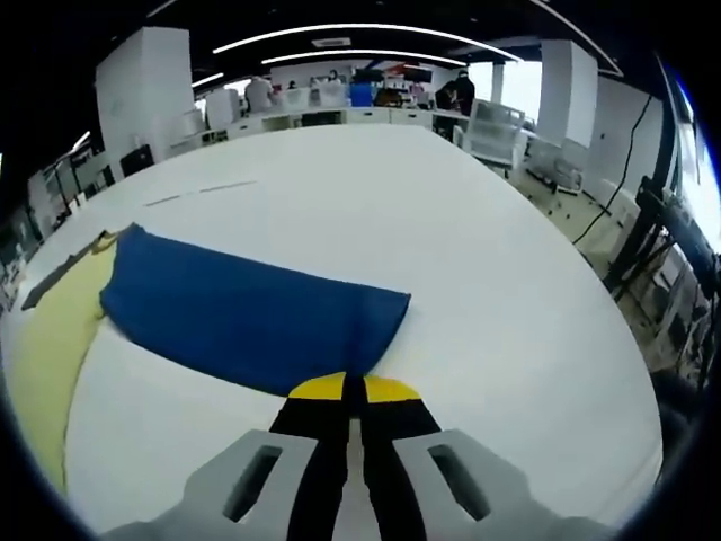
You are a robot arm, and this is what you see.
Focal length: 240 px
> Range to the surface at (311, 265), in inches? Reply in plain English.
The camera is separated from the surface at (311, 265) by 7.4 inches.
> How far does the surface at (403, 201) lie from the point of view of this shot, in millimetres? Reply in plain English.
The surface at (403, 201) has a depth from the camera of 271 millimetres.
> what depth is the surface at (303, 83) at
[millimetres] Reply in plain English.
Looking through the camera, the surface at (303, 83) is about 5018 millimetres away.
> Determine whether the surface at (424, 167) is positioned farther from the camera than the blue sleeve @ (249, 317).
yes
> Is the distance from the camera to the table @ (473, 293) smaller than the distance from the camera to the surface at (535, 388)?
no
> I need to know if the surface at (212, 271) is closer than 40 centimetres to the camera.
yes
